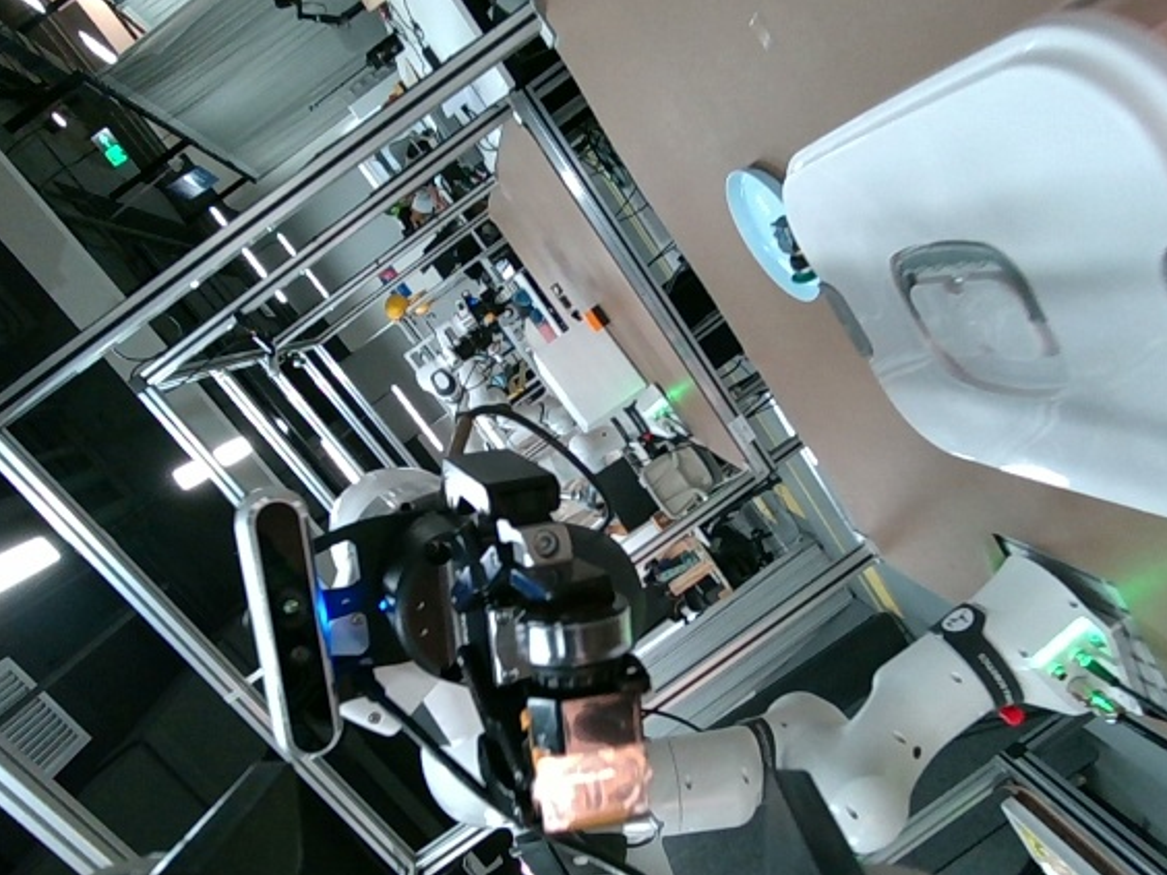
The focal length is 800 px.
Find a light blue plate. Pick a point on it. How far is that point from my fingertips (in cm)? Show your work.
Where the fingertips would meet: pixel (540, 786), depth ≈ 16.4 cm
Light blue plate: pixel (756, 203), depth ≈ 97.9 cm
Forward = object depth - fingertip depth = 97.9 - 16.4 = 81.5 cm
Right of the fingertips ≈ 21.1 cm
Down from the fingertips ≈ -41.8 cm
Total distance = sqrt(forward^2 + right^2 + down^2) = sqrt(81.5^2 + 21.1^2 + (-41.8)^2) = 94.0 cm
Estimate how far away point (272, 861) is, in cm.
13.6
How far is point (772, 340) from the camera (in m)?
1.320
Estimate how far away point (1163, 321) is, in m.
0.306
